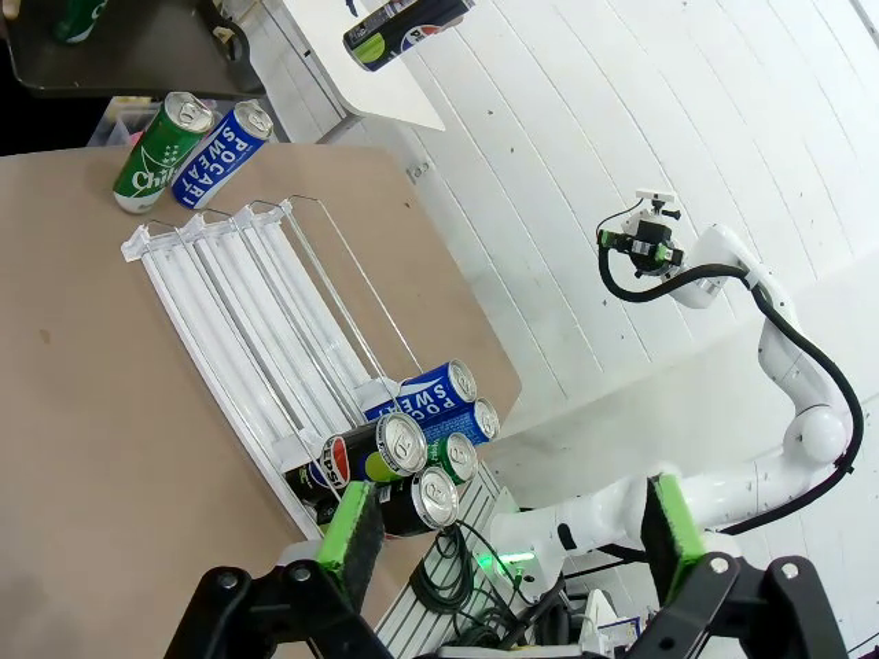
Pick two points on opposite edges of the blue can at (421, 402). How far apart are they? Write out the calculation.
Actual span ≈ 5.1 cm
Opposite edges: (411, 377), (429, 419)
Apparent span = sqrt((429 - 411)^2 + (419 - 377)^2) = 46 px
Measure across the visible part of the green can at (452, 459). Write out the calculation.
Actual span ≈ 4.8 cm
Opposite edges: (442, 438), (463, 483)
Apparent span = sqrt((463 - 442)^2 + (483 - 438)^2) = 50 px
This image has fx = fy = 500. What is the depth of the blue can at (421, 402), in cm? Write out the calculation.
Distance = focal length * actual span / apparent span = 500 * 5.1 / 46 = 55.4 cm
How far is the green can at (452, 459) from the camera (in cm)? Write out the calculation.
Distance = focal length * actual span / apparent span = 500 * 4.8 / 50 = 48.0 cm
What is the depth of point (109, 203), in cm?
41.1
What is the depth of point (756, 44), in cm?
136.1
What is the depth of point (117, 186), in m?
0.409
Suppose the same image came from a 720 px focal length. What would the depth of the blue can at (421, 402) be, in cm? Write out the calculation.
Distance = focal length * actual span / apparent span = 720 * 5.1 / 46 = 79.8 cm
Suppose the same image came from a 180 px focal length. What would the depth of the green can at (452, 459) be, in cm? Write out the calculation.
Distance = focal length * actual span / apparent span = 180 * 4.8 / 50 = 17.3 cm
